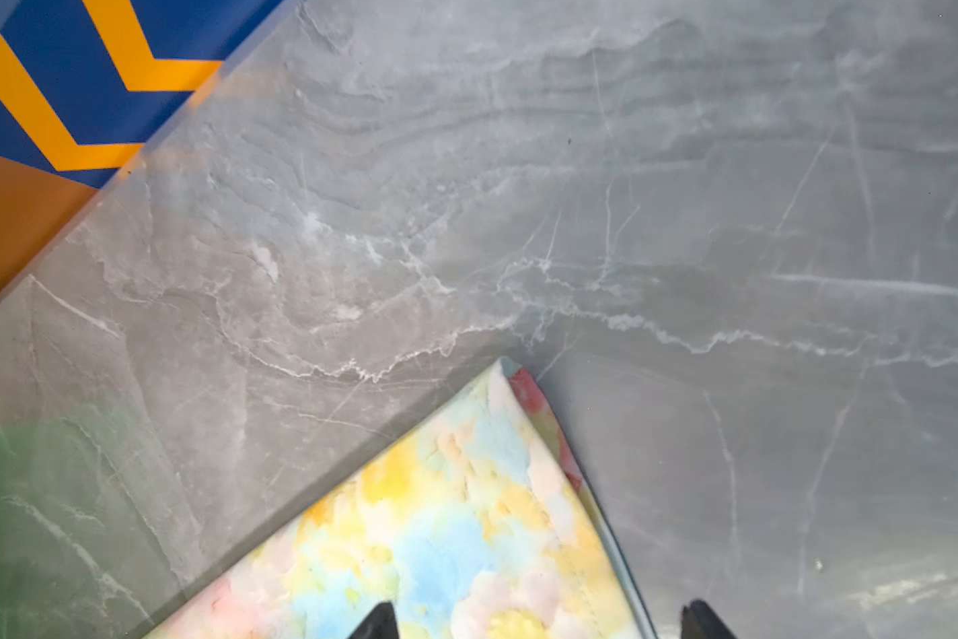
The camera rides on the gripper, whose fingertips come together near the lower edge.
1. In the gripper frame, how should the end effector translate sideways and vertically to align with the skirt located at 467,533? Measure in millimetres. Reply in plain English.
Shift 23 mm left and 29 mm down.
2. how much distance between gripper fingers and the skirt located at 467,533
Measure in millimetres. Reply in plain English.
That's about 65 mm.
